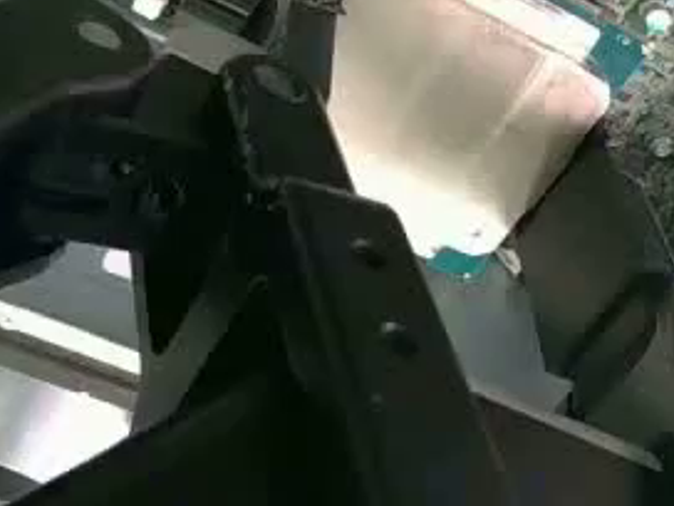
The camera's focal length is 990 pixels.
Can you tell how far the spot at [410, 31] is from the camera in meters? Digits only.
0.136

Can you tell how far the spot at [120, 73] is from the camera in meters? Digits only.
0.099

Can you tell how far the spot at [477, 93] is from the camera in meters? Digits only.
0.142

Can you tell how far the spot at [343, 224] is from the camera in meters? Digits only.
0.087

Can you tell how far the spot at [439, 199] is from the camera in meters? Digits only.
0.154

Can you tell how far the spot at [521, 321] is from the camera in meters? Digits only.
0.327

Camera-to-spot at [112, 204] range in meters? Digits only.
0.104

